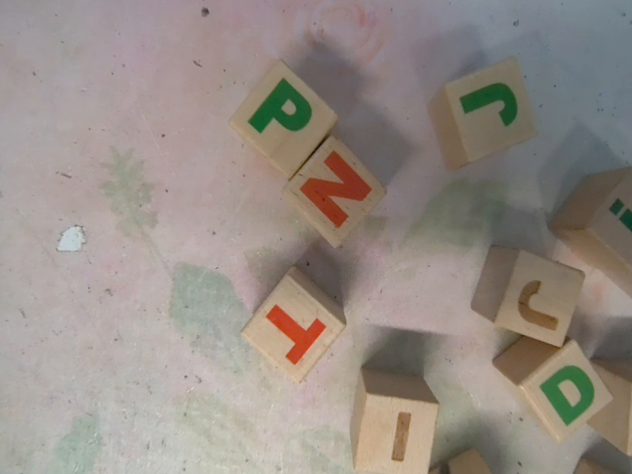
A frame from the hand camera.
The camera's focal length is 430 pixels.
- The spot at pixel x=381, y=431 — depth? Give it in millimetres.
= 166
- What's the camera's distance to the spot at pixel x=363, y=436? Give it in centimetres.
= 16.7
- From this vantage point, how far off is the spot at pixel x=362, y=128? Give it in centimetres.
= 19.0
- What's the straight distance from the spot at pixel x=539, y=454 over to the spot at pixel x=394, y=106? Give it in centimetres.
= 16.4
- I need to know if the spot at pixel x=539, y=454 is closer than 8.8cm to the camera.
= No.
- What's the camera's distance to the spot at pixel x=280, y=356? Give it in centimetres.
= 16.6
